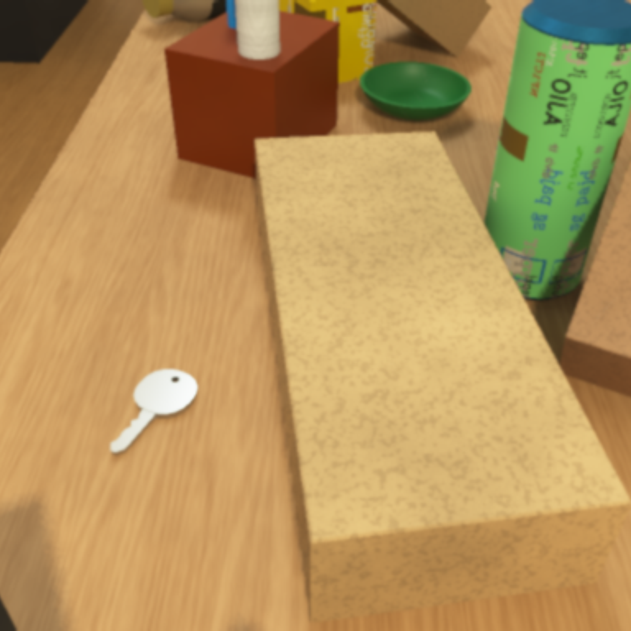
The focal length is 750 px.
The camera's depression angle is 40 deg.
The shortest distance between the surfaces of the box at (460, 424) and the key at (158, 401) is 0.035 m.
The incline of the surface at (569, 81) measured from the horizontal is 90 deg.
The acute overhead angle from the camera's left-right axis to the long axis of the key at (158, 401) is 64 deg.
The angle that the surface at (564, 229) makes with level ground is 90 deg.
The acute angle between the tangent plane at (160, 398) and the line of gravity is 90 deg.
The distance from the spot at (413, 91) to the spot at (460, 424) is 0.363 m.
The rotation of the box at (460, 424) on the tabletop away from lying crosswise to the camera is 83 deg.
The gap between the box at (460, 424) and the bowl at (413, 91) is 0.089 m.
